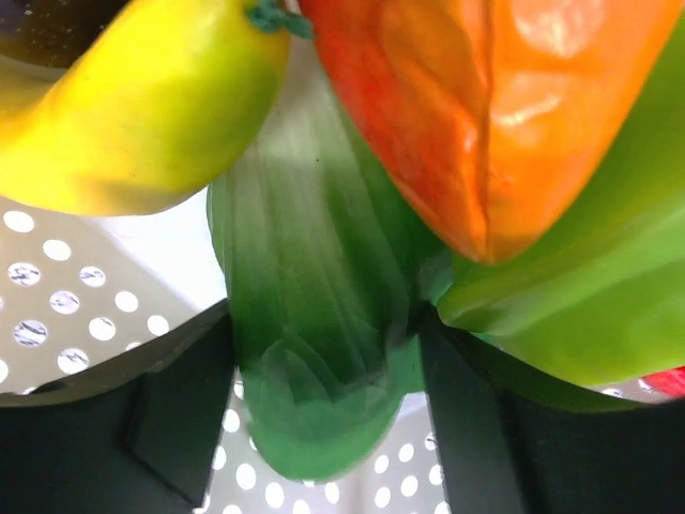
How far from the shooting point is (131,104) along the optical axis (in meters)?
0.071

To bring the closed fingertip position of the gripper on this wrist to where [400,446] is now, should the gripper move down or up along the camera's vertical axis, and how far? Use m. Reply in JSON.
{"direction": "down", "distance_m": 0.072}

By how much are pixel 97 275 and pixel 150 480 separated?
0.305 ft

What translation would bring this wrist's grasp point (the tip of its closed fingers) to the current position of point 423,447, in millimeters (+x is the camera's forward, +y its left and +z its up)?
(60, -45, -74)

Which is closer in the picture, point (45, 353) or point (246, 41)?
point (246, 41)

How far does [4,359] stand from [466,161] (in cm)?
14.2

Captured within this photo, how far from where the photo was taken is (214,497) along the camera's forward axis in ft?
0.486

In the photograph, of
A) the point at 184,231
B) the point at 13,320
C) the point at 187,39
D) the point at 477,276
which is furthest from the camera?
the point at 184,231

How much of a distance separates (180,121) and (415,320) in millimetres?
82

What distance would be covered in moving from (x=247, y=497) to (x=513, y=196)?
0.148 meters

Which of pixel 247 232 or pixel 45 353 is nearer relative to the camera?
pixel 247 232

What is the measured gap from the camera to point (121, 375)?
0.080 m

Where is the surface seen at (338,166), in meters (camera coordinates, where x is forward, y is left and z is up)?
(0.098, 0.002, 0.022)

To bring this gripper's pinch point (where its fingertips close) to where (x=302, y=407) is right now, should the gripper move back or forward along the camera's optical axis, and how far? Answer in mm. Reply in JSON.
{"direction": "back", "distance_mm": 21}

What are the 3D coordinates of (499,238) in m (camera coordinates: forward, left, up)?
(0.071, -0.026, 0.004)

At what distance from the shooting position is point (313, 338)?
114mm

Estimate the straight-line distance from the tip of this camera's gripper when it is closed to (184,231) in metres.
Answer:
0.065

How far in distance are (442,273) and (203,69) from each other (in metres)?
0.079

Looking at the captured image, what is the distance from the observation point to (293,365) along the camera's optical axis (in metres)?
0.120

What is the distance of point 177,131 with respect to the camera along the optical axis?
0.076 m

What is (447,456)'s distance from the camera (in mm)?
108

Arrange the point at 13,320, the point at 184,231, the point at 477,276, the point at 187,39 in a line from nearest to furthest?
the point at 187,39
the point at 477,276
the point at 13,320
the point at 184,231

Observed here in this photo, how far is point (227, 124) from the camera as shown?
3.10 inches

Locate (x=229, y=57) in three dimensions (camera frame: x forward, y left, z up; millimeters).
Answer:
(68, 19, 34)

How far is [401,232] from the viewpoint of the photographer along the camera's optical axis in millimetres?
108

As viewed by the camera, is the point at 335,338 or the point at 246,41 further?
the point at 335,338
